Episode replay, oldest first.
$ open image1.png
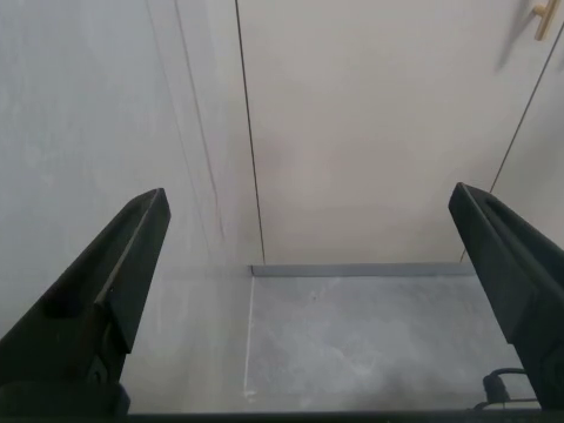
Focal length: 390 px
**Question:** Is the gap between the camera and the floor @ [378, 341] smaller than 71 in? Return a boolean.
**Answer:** True

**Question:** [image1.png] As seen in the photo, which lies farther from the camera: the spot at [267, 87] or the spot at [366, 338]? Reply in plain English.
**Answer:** It would be the spot at [366, 338].

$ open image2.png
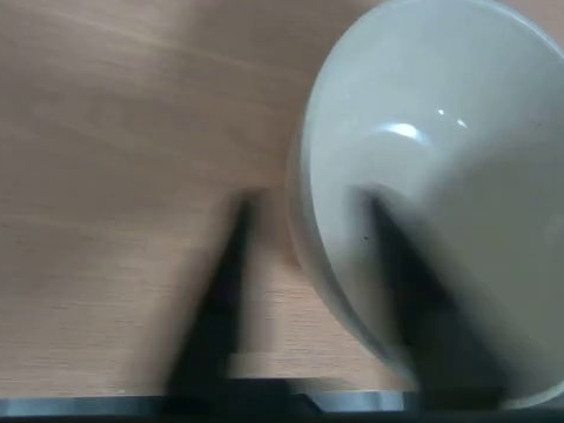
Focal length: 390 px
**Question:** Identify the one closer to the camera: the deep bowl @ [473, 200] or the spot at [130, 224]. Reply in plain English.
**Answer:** Looks like the spot at [130, 224].

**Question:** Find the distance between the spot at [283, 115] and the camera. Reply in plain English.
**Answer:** I'd say 7.0 in.

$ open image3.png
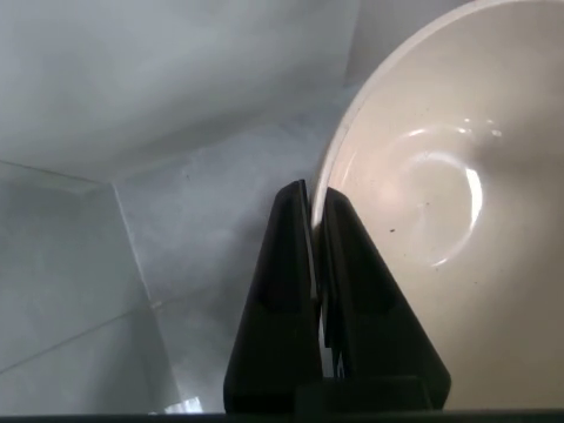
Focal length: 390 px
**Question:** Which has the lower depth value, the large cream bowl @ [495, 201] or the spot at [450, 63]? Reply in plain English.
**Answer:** The spot at [450, 63] is closest.

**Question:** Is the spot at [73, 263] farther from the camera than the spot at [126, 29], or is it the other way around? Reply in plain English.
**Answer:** The spot at [73, 263], by depth.

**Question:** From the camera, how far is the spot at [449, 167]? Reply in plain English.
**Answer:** Maybe 6.6 in.

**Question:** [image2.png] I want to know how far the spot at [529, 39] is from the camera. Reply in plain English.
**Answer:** 5.3 in from the camera.

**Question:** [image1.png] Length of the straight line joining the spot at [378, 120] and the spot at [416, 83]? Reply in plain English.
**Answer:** 2.7 in or so.

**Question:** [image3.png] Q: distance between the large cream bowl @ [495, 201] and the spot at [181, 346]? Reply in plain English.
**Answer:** I get 25.7 in.

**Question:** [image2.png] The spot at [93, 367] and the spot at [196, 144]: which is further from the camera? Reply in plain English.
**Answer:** The spot at [196, 144], it's more distant.

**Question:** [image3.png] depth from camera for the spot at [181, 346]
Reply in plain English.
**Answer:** The spot at [181, 346] sits about 27.6 in away.

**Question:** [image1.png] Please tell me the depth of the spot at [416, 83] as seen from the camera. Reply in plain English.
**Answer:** 20.2 in, roughly.

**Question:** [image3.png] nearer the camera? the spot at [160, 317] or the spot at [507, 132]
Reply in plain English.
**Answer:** The spot at [507, 132] is closer.

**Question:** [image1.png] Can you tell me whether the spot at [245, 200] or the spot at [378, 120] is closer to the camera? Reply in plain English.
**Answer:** The spot at [378, 120].

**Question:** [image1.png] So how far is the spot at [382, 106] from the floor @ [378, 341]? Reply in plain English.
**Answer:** They're about 18.8 in apart.

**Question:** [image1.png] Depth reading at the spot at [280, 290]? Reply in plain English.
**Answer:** Estimated at 33.3 in.

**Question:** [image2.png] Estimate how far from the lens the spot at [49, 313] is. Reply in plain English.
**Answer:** About 5.1 in from the camera.

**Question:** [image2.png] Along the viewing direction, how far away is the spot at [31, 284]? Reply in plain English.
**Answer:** I'd say 5.1 in.

